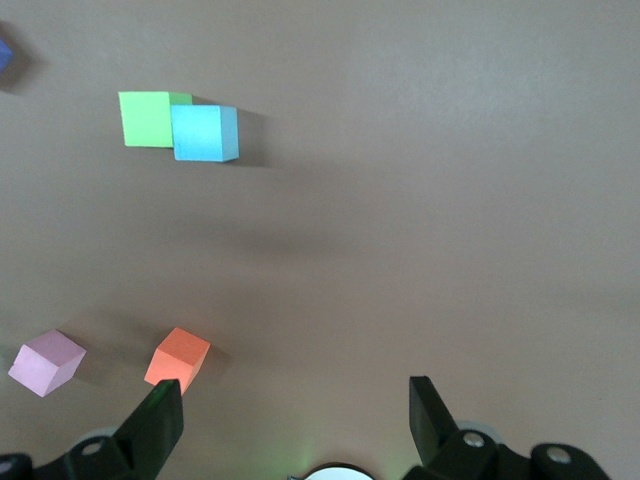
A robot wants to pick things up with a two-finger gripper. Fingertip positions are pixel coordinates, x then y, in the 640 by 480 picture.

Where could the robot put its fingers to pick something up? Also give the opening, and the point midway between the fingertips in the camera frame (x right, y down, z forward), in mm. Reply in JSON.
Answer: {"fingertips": [[180, 86], [186, 164]], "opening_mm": 90, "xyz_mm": [-167, -138, 463]}

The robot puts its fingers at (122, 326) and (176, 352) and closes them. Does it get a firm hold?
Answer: No

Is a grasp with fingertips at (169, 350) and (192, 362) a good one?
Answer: No

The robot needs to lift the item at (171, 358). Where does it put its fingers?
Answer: [[154, 340], [204, 374]]

